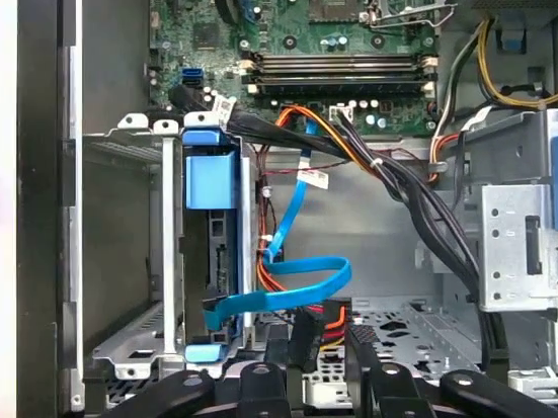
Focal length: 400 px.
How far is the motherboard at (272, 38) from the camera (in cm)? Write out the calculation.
Real size ≈ 24.3 cm
Opposite edges: (151, 38), (435, 38)
Size in pixels = 435 − 151 = 284 px
Distance from the camera = focal length × real size ÷ size in pixels = 400 × 24.3 ÷ 284 = 34.2 cm
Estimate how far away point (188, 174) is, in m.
0.195
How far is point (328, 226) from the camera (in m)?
0.355
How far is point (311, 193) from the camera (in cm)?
35.6
